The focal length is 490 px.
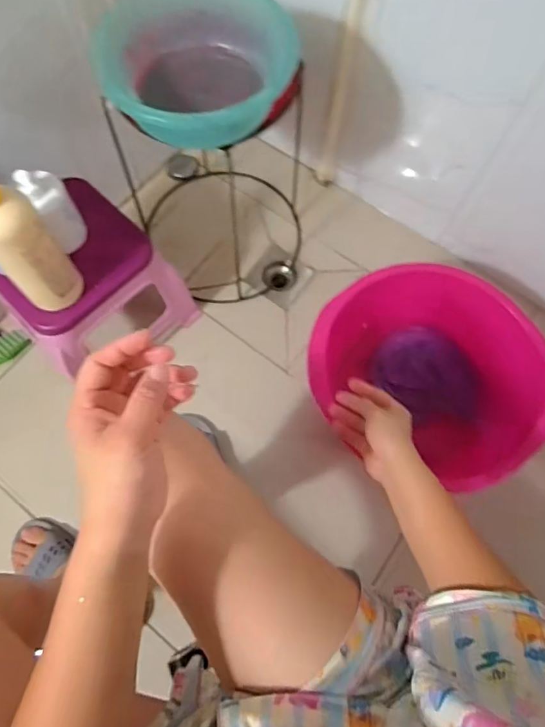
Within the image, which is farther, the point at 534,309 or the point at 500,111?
the point at 534,309

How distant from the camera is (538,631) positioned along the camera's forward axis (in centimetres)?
40.4

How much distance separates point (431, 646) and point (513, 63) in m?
0.87

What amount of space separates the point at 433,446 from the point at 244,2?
81.3cm

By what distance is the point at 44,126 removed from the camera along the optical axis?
872mm

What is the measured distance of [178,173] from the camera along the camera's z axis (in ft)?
3.94

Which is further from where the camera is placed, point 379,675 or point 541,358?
point 541,358

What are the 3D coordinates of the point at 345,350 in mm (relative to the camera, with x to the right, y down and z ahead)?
(134, -33, 897)

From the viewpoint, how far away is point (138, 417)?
0.32 metres

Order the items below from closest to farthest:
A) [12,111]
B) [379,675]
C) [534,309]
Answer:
[379,675], [12,111], [534,309]

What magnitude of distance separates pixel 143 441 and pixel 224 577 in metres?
0.17

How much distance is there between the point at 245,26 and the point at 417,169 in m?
0.52

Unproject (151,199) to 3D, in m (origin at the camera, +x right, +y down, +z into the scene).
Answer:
(-0.298, -0.411, 1.157)

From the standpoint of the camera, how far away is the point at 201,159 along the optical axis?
116.6 cm

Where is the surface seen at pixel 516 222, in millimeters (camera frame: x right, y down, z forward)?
(569, -339, 1118)

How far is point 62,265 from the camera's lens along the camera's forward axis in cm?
67.5

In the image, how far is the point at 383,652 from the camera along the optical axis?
1.456ft

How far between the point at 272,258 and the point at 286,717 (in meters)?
0.91

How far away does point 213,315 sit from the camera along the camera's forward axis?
1057mm

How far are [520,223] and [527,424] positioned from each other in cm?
52.5

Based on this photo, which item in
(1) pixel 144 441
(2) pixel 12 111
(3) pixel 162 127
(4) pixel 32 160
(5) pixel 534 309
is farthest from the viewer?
(5) pixel 534 309

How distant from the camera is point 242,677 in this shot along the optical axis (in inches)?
17.18
